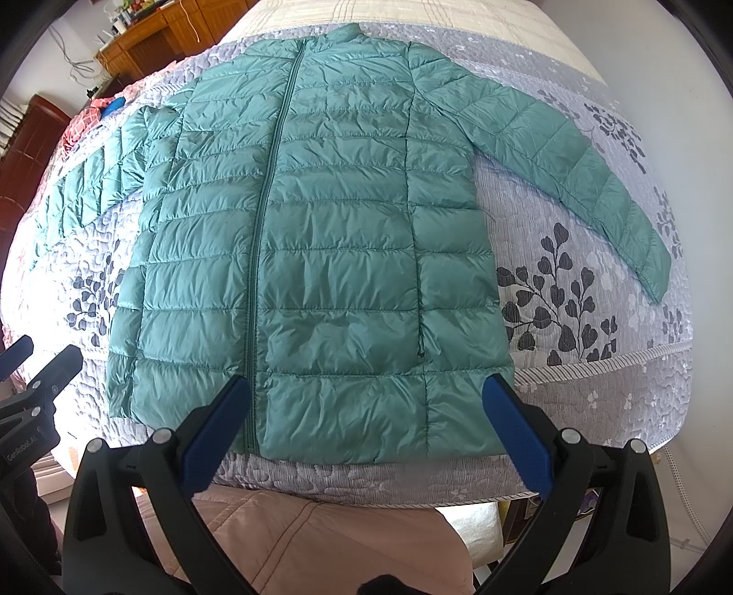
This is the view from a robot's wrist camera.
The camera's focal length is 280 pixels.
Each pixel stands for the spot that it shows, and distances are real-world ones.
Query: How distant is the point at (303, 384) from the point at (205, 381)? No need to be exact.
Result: 94 mm
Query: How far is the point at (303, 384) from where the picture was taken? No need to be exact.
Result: 205 mm
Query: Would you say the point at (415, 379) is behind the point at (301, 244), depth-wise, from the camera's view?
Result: no
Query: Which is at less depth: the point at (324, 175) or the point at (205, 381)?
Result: the point at (205, 381)
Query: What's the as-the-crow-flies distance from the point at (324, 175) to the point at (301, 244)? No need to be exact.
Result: 74 mm
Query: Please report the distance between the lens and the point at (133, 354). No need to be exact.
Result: 219 mm
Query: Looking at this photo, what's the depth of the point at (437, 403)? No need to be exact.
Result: 199 mm
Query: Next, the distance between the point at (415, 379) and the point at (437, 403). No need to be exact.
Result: 26 mm
